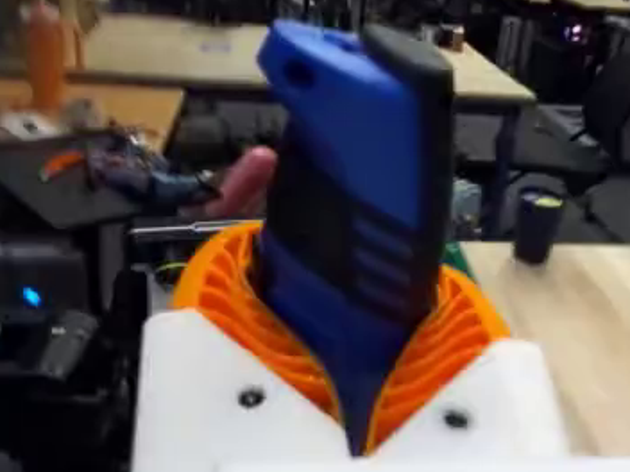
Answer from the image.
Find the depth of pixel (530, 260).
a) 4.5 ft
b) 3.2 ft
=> b)
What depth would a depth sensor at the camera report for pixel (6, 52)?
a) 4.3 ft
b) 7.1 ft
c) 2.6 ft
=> b)
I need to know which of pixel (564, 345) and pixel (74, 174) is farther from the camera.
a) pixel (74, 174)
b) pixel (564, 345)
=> a)
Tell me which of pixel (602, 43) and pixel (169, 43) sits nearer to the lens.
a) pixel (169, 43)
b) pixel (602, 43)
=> a)
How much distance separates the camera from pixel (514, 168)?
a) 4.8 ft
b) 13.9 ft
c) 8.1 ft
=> c)
